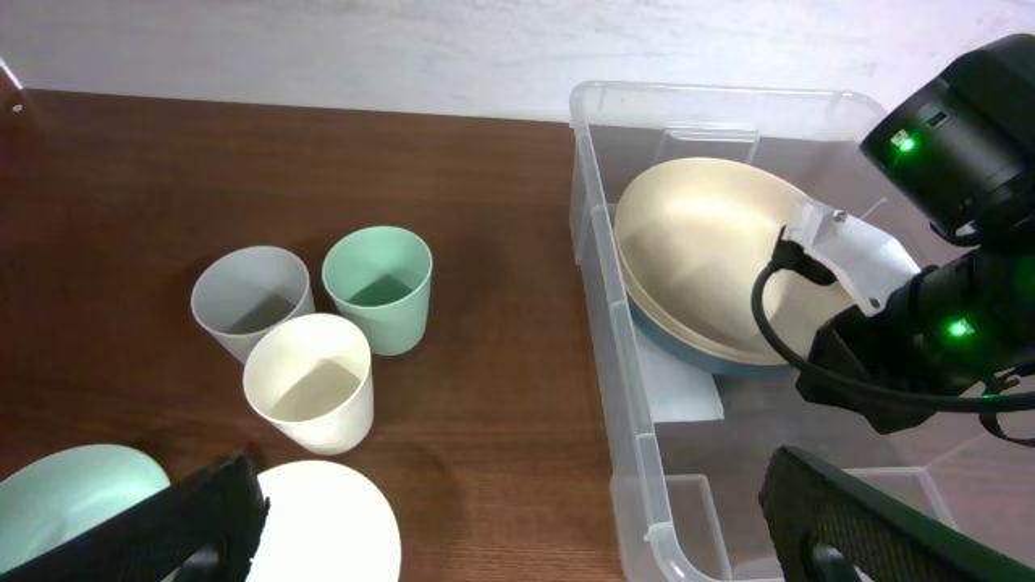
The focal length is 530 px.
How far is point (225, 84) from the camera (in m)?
0.600
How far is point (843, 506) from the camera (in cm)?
7.3
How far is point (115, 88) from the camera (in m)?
0.603
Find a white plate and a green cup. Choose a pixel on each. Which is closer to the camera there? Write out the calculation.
White plate: pixel (329, 542), depth ~ 33.3 cm
Green cup: pixel (379, 259), depth ~ 41.3 cm
Comparison: 33.3 < 41.3
Answer: white plate
